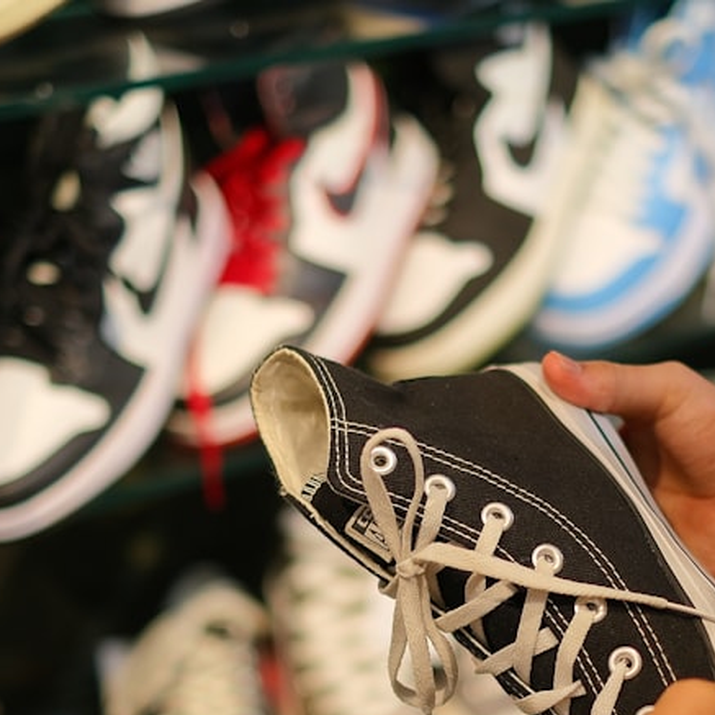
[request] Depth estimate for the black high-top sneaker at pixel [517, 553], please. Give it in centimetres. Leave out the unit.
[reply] 83.2
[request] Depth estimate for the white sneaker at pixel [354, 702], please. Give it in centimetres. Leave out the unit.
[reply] 116.5
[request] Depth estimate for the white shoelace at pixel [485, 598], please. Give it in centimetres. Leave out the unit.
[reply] 83.5
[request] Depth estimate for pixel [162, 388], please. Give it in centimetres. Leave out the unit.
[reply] 105.2
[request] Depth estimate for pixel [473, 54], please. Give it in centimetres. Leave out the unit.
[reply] 113.8
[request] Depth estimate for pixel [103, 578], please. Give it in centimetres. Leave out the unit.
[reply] 131.3
